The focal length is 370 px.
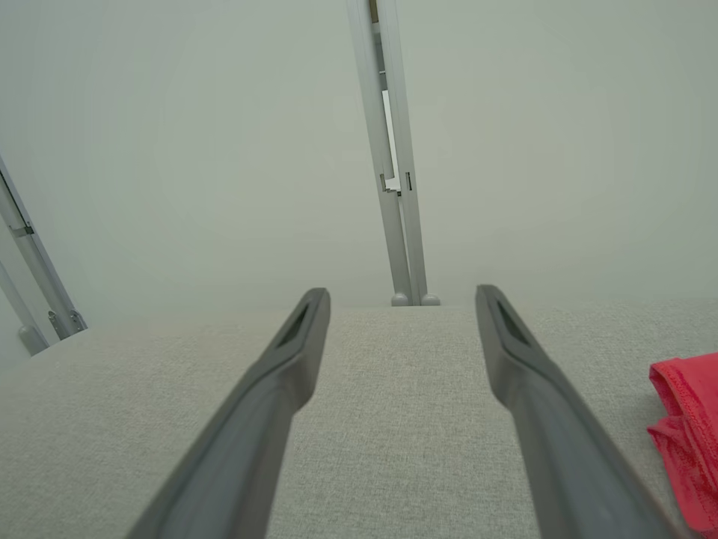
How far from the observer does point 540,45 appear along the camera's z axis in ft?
1.86

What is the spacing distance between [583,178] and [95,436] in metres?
0.77

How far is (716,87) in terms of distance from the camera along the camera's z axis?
0.51 meters

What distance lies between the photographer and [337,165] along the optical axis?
75.1 cm

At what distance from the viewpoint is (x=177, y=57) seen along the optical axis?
75.6 cm

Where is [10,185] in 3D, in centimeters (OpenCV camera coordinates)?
(-93.1, -22.5, 102.1)

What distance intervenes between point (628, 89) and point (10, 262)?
1475 mm

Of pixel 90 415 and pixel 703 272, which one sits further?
pixel 703 272

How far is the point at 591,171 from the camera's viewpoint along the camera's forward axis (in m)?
0.61

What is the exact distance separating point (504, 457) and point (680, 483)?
0.339ft

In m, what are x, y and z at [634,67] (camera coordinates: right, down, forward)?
(0.438, -0.322, 0.538)

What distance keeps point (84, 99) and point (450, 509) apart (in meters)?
1.06

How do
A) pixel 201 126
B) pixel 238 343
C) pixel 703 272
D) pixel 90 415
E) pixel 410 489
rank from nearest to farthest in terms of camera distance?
pixel 410 489 < pixel 90 415 < pixel 238 343 < pixel 703 272 < pixel 201 126

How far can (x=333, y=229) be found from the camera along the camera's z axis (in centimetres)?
80.7

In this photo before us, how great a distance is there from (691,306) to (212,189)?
2.879 feet

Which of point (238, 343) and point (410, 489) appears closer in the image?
point (410, 489)

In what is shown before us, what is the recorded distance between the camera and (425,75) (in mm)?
635

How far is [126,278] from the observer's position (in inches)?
40.79

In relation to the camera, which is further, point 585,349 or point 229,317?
point 229,317

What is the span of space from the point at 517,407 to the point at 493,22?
686 millimetres

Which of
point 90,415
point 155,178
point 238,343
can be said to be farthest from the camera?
point 155,178

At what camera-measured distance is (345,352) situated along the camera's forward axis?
40.7 cm

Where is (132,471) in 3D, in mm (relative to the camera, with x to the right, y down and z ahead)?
(-184, 165, 309)
